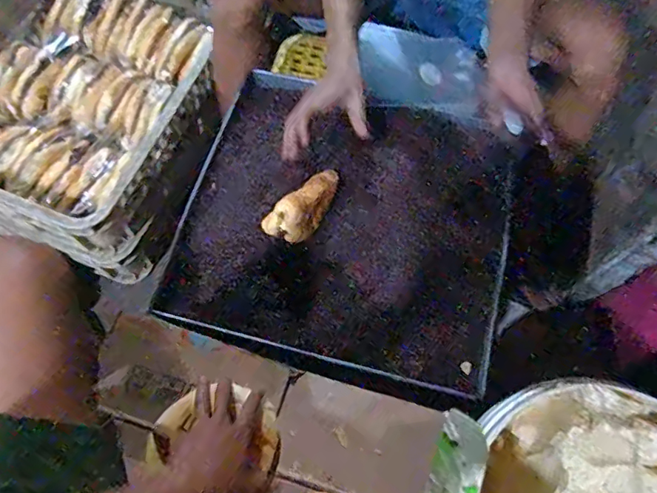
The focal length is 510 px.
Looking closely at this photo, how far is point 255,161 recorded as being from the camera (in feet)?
2.479

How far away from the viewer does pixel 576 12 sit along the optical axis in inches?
30.37

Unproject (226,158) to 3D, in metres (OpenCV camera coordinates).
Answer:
(-0.155, -0.133, 0.770)

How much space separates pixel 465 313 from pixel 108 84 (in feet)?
2.542

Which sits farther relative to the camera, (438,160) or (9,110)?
(9,110)

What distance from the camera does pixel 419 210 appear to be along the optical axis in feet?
2.525

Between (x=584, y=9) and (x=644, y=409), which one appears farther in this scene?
(x=584, y=9)

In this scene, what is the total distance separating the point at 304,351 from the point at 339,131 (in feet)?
1.018

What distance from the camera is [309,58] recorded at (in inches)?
38.44

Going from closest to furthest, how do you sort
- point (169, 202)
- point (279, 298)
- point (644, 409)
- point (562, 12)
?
point (644, 409) < point (279, 298) < point (562, 12) < point (169, 202)

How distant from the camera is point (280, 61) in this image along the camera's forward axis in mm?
979

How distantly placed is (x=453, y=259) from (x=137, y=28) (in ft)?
2.594

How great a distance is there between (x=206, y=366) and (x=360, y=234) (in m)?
0.282

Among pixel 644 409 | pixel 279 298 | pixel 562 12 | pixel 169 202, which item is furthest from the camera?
pixel 169 202

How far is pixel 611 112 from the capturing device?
0.762m

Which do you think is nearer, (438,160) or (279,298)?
(279,298)

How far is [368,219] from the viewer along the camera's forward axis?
0.751m

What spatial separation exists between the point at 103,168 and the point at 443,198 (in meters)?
0.588

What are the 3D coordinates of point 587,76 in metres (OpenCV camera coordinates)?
(0.395, -0.259, 0.775)

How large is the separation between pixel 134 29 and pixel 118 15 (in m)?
0.043

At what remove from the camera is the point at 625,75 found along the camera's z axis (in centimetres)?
74.1

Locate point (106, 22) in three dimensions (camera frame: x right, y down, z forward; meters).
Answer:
(-0.449, -0.452, 1.025)

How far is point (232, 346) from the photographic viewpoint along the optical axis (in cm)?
66.2
